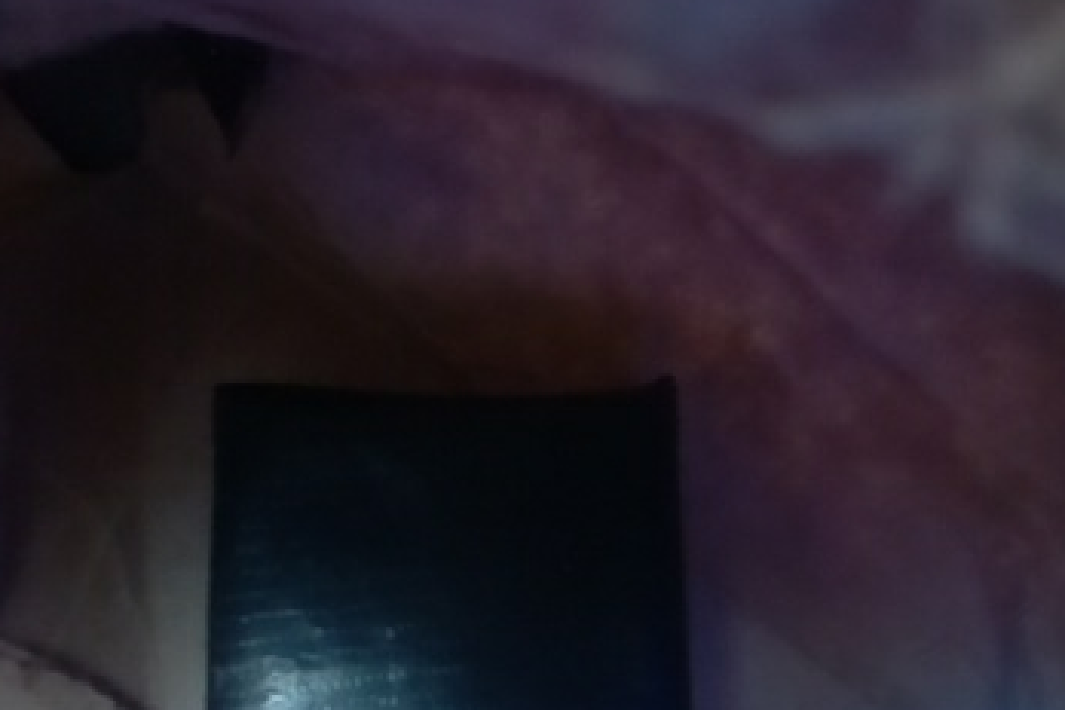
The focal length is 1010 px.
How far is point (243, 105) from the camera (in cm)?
10.9
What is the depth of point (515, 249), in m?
0.110
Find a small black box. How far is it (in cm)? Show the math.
Location: (451, 601)
Opposite edges: (208, 656), (682, 653)
Apparent size = √((682 − 208)² + (656 − 653)²) = 474 px
True size ≈ 4.0 cm
Depth = focal length × true size / apparent size = 1010 × 4.0 / 474 = 8.5 cm
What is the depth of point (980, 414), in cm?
9.8
